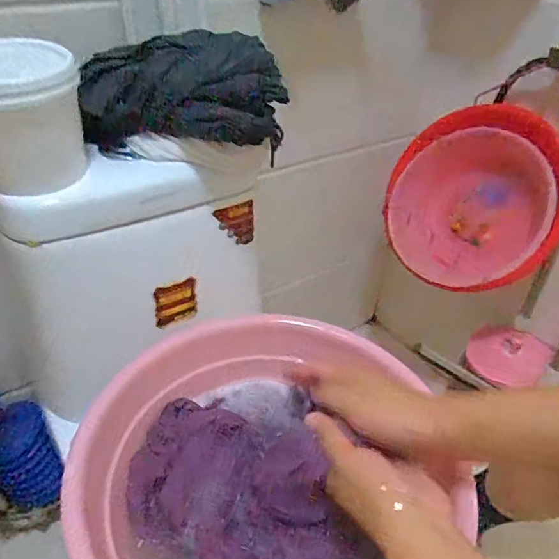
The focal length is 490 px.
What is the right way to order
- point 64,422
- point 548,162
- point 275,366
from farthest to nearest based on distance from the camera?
point 548,162 > point 64,422 > point 275,366

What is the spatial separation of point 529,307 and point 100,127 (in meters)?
0.89

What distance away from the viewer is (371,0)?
886 mm

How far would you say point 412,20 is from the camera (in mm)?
964

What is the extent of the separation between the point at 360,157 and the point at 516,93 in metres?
0.33

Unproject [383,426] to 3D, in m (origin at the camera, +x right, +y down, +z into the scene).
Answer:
(0.093, 0.132, 0.442)

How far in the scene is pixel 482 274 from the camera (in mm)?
1054

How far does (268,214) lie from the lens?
1.11 meters

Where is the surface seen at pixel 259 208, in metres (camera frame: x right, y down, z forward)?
(-0.045, -0.158, 1.089)

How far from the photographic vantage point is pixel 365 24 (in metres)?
0.96

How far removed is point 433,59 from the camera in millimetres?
1107

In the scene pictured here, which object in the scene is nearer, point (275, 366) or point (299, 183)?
point (275, 366)

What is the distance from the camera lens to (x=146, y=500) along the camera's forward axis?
1.637ft

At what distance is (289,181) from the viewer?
1071 millimetres

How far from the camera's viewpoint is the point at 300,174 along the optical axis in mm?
1066

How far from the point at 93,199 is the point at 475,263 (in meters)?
0.80

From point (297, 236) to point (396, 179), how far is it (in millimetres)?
261

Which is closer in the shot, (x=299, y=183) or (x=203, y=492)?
(x=203, y=492)

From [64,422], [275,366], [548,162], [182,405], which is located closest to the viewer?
[182,405]

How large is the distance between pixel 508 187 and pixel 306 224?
0.42 meters

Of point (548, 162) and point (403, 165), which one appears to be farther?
point (403, 165)

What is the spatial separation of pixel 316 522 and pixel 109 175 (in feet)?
1.49

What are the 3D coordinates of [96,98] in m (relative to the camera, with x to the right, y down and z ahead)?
(-0.219, -0.217, 0.587)
